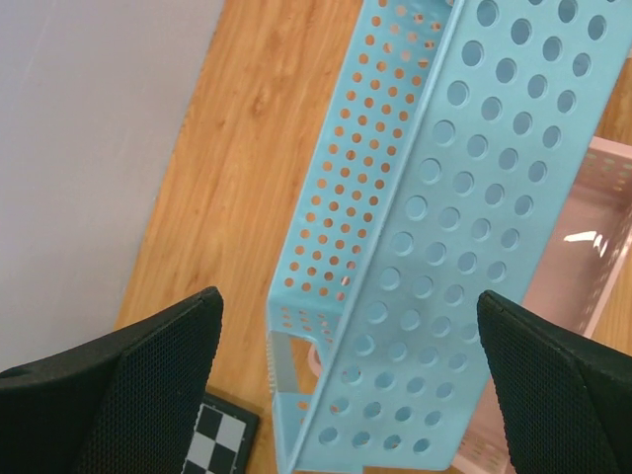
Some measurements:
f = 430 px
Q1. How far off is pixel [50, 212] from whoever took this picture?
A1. about 23.9 inches

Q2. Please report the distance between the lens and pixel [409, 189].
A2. about 6.3 inches

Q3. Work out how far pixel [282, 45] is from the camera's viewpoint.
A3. about 27.2 inches

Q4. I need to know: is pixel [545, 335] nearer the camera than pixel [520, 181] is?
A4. yep

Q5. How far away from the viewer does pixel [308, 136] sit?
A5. about 24.6 inches

